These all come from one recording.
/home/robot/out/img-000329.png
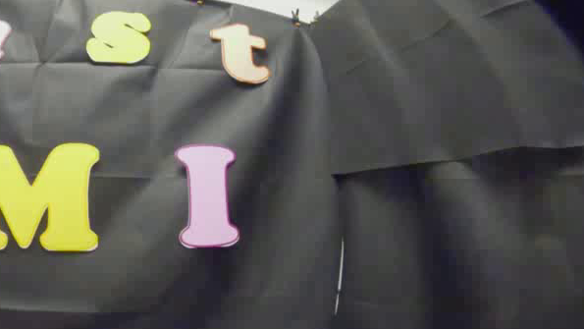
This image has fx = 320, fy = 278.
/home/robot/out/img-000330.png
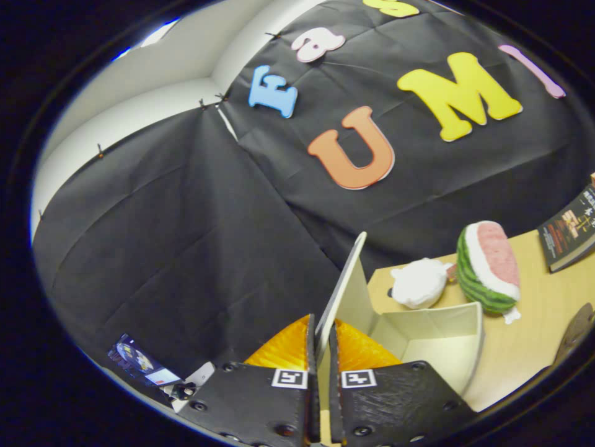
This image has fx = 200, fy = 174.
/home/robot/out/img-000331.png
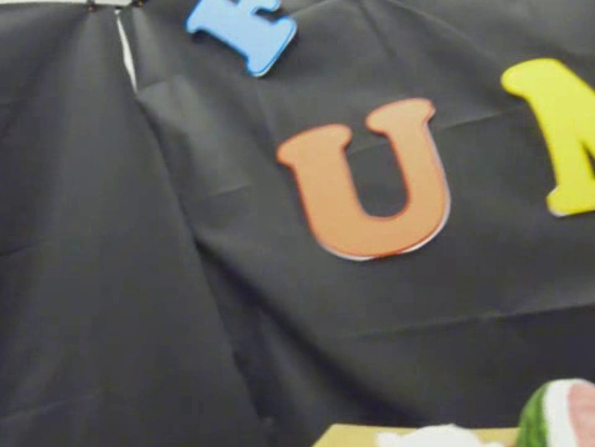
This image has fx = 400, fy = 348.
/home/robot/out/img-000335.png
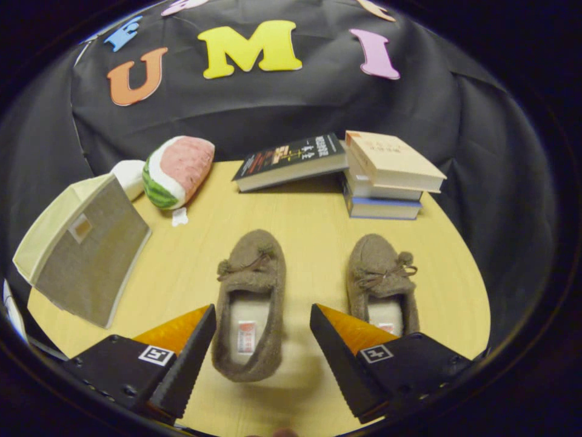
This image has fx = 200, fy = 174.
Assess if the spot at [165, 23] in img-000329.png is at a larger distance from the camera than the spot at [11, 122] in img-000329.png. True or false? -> true
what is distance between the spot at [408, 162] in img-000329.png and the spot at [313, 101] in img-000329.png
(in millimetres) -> 416 millimetres
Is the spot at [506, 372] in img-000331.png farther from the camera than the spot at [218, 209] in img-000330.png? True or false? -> false
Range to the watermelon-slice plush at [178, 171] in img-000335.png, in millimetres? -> 370 millimetres
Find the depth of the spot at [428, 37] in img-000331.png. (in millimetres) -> 678 millimetres
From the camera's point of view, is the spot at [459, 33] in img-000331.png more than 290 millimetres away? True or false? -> true
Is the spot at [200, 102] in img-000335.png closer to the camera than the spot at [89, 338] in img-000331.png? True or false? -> true
